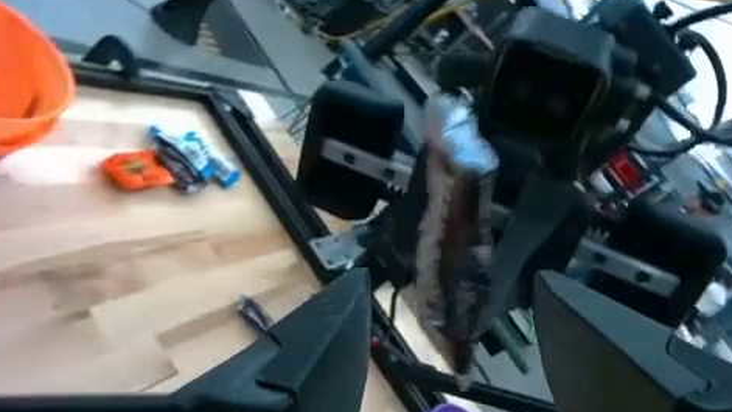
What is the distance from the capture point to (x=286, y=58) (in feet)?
12.228

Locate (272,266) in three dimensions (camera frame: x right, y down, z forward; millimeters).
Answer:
(-121, 79, 674)

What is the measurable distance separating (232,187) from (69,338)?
328 mm

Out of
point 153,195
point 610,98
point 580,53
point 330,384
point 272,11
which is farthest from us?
point 272,11

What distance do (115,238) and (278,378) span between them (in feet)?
1.689

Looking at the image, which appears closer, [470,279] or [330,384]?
[330,384]

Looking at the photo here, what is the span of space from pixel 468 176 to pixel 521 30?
11.8cm

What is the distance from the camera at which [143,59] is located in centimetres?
237.3

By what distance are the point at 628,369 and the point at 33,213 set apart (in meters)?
0.525

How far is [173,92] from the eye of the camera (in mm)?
739

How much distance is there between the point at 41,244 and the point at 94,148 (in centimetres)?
15.2

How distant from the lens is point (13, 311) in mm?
407

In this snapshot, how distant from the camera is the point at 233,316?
1.872 feet

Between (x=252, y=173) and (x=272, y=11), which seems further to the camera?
(x=272, y=11)

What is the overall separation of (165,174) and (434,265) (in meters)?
0.537

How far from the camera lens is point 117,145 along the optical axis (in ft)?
1.979

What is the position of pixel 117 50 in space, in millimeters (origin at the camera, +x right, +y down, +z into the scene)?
(-316, -199, 666)

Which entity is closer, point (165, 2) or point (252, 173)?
point (252, 173)

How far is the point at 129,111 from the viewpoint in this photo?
657mm

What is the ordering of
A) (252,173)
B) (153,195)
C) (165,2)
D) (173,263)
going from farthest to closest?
(165,2)
(252,173)
(153,195)
(173,263)

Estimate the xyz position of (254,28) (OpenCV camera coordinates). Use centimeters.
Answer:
(-78.2, -125.2, 361.9)

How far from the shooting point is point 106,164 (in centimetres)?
55.4

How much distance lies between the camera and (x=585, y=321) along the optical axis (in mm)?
79
